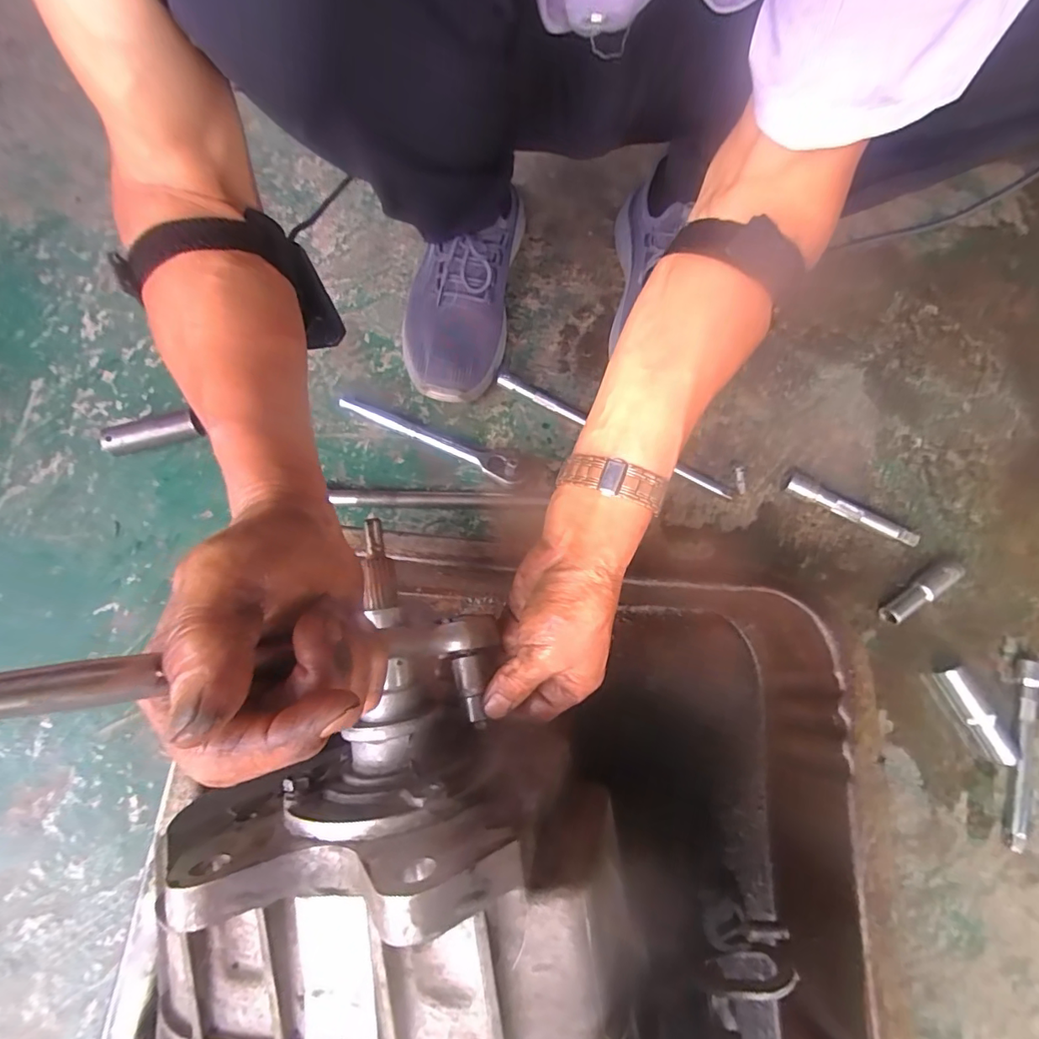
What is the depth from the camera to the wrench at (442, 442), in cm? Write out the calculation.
Edge pixels: (342, 396), (519, 477)
Physical size across the view: about 18.6 cm
Size in pixels = sqrt((519 - 342)^2 + (477 - 396)^2) = 195 px
Focal length: about 510 px
Depth = focal length * physical size / size in pixels = 510 * 18.6 / 195 = 48.6 cm
